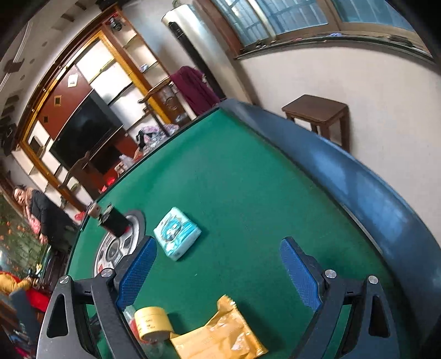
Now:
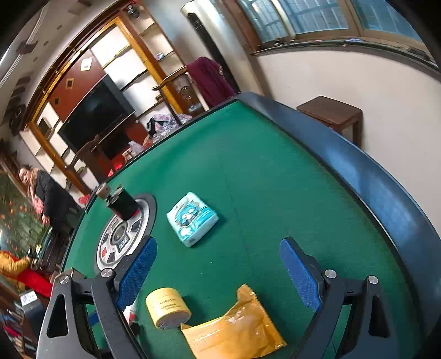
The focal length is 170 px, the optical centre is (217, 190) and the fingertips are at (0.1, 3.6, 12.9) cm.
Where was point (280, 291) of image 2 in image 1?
[259, 300]
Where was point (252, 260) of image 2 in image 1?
[232, 271]
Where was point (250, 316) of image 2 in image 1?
[231, 325]
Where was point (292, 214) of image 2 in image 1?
[270, 223]
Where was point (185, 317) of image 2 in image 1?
[168, 334]
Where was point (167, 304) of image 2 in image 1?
[152, 323]
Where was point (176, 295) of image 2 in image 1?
[159, 313]
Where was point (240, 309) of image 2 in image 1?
[221, 319]
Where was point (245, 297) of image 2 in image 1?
[225, 308]
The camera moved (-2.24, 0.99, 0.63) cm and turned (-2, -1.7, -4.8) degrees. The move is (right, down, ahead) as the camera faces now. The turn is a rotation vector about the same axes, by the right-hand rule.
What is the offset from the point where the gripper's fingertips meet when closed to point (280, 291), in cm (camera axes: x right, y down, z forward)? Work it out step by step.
In image 1: (259, 300)
Lens distortion: too large to triangulate
Depth by eye ≈ 13.1 cm
Right of the camera ≈ 5.9 cm
Down from the camera ≈ 9.4 cm
From the fingertips = (right, down, depth) - fingertips = (5.9, 9.4, 13.1) - (0.1, 3.6, 12.9) = (5.8, 5.8, 0.2) cm
Between the fingers? no
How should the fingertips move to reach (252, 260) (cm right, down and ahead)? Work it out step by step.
In image 1: (232, 271)
Lens distortion: small
Without the rotation = (232, 271) rotated by (2, 1.7, 4.8) degrees = (230, 265)
Shift in x = 230 - 252 = -22 px
Pixels from centre = 230 - 217 = 13 px
Depth = (focal length * move right - pixels from centre * move ahead) / shift = (170 * (-2.24) - 13 * 0.63) / (-22) = (-380.8 - 8.19) / (-22) = -388.99 / (-22) = 17.7 cm
Right of the camera ≈ 3.9 cm
Down from the camera ≈ 7.8 cm
From the fingertips = (right, down, depth) - fingertips = (3.9, 7.8, 17.7) - (0.1, 3.6, 12.9) = (3.8, 4.2, 4.8) cm
Between the fingers? no
